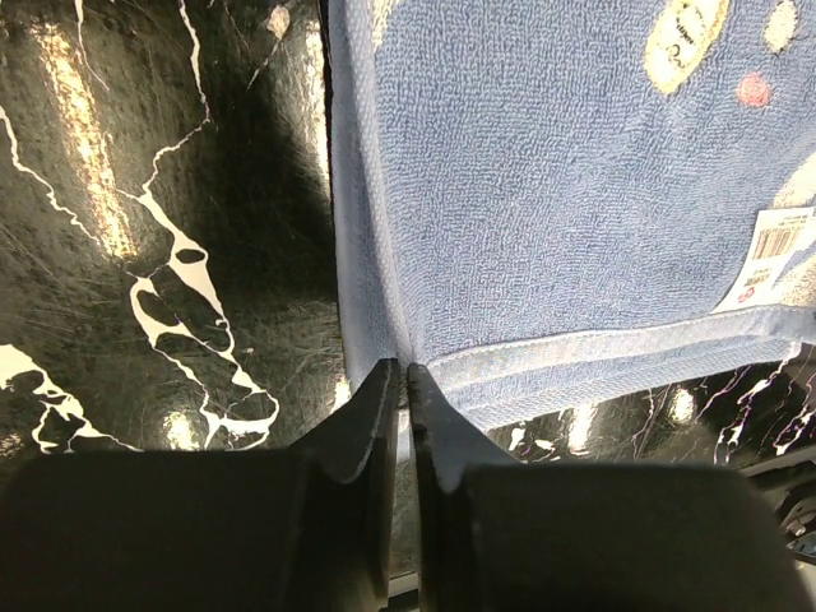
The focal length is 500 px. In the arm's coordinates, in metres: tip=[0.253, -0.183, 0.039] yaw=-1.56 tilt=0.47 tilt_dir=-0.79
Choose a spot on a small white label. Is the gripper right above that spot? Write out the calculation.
Small white label: pixel (783, 232)
Going straight down, the gripper lands at: (381, 335)
Gap right in the image ≈ 0.168 m
Gap up in the image ≈ 0.019 m
Image right, in the arm's axes = (cos(yaw), sin(yaw)) = (cos(-1.56), sin(-1.56)) = (0.011, -1.000)
Image up, in the arm's axes = (-sin(yaw), cos(yaw)) = (1.000, 0.011)
Move = gap right × image right + gap up × image up = 0.168 × (0.011, -1.000) + 0.019 × (1.000, 0.011) = (0.021, -0.168) m
Goal = tip + move = (0.253, -0.183) + (0.021, -0.168) = (0.274, -0.351) m
Distance to move = √(0.021² + (-0.168)²) = 0.169 m
Lined up (within 0.02 m)? 0.169 ≥ 0.02, so no
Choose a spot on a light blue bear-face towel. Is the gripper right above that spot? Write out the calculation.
Light blue bear-face towel: pixel (556, 168)
Going straight down, the gripper lands at: (381, 335)
Gap right in the image ≈ 0.056 m
Gap up in the image ≈ 0.052 m
Image right, in the arm's axes = (cos(yaw), sin(yaw)) = (cos(-1.56), sin(-1.56)) = (0.011, -1.000)
Image up, in the arm's axes = (-sin(yaw), cos(yaw)) = (1.000, 0.011)
Move = gap right × image right + gap up × image up = 0.056 × (0.011, -1.000) + 0.052 × (1.000, 0.011) = (0.053, -0.055) m
Goal = tip + move = (0.253, -0.183) + (0.053, -0.055) = (0.306, -0.238) m
Distance to move = √(0.053² + (-0.055)²) = 0.076 m
Lined up (within 0.02 m)? 0.076 ≥ 0.02, so no
